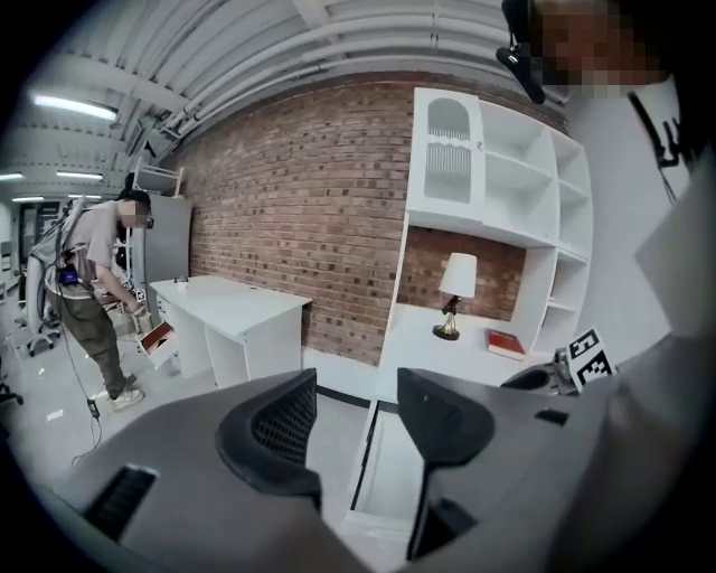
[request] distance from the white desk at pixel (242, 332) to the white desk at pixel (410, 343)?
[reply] 0.668m
